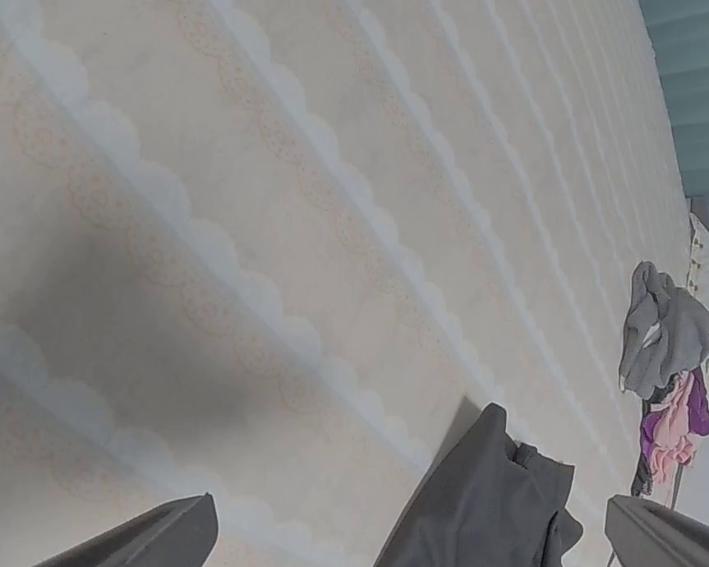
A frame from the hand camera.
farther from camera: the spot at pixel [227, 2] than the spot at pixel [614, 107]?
no
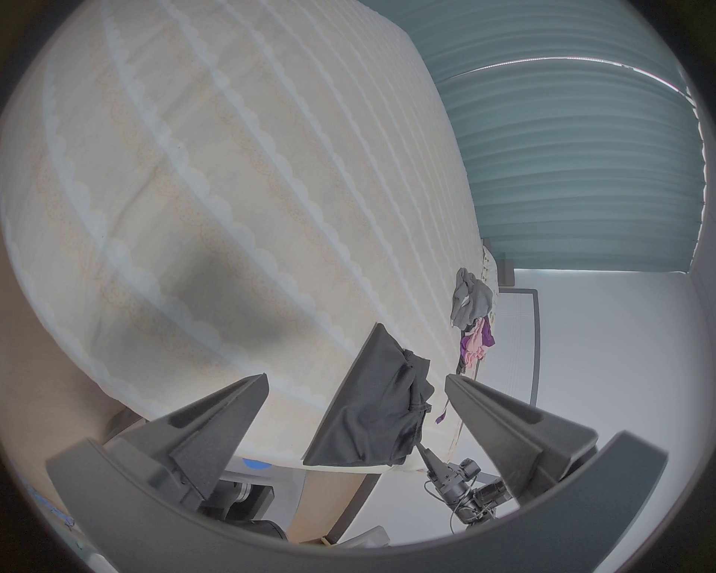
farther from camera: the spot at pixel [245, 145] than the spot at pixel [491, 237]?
no
